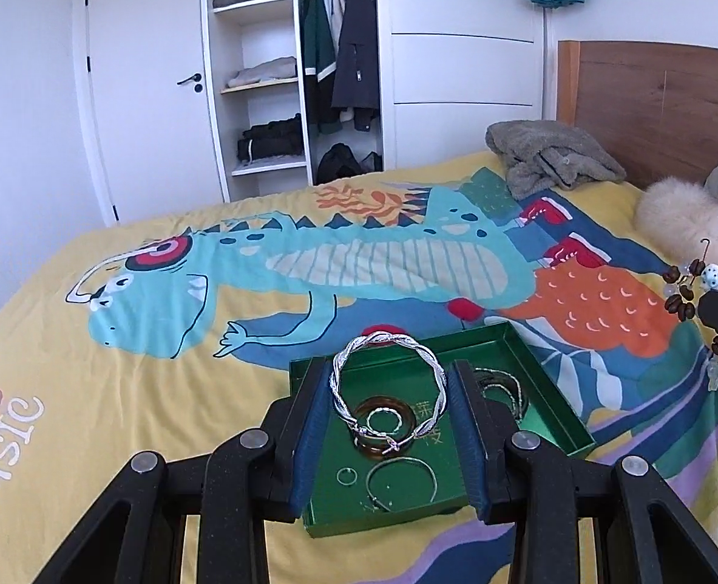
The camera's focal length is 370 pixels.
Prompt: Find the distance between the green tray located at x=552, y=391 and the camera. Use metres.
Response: approximately 0.386 metres

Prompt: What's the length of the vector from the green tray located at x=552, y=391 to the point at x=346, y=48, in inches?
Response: approximately 56.4 inches

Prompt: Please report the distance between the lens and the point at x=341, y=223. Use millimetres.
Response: approximately 868 millimetres

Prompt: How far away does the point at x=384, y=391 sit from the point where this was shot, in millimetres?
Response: approximately 446 millimetres

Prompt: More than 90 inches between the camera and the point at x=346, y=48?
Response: no

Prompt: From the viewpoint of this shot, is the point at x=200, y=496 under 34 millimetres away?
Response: no

